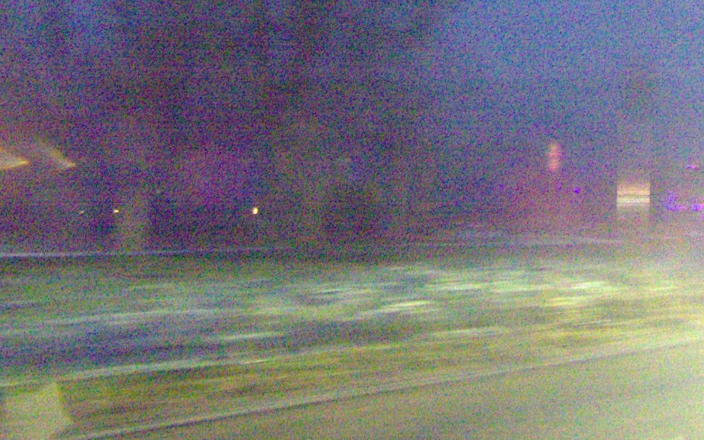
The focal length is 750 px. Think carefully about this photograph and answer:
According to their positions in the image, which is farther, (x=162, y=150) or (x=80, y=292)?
(x=162, y=150)

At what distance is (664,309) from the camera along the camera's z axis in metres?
7.63

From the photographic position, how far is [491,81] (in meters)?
19.8

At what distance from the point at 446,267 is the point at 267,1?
17.4ft

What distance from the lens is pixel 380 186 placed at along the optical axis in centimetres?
2402

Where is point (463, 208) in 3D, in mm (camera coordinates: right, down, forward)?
(5457, -514, 36299)

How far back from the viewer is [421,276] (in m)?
10.2

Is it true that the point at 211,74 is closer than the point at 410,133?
Yes

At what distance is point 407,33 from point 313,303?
1133cm

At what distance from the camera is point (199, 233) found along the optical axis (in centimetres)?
2271

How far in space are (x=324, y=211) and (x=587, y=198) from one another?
1641 centimetres

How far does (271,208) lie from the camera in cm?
2588

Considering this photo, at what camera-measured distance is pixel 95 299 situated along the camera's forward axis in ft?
28.6

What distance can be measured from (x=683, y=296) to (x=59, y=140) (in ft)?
76.0

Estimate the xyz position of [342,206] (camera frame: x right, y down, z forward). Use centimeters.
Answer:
(-25, -40, 2340)

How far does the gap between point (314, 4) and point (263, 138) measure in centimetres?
836

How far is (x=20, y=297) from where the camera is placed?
29.6 feet

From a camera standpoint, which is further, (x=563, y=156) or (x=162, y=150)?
(x=563, y=156)

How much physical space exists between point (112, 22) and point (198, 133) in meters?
12.5

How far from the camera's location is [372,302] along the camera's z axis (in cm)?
825

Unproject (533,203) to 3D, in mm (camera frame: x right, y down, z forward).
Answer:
(8338, -696, 33831)

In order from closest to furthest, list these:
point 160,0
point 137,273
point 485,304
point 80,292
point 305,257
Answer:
1. point 485,304
2. point 80,292
3. point 137,273
4. point 160,0
5. point 305,257

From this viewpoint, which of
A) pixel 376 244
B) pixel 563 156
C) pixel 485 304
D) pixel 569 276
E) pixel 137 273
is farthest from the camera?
pixel 563 156
